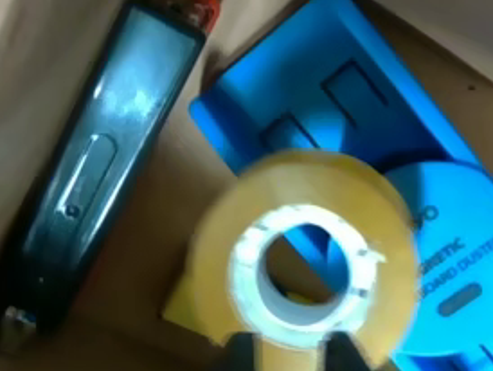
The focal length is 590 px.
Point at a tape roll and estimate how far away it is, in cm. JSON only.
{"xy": [306, 188], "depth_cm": 12.5}
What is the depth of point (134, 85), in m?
0.13
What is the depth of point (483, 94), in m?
0.18
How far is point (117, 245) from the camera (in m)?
0.18
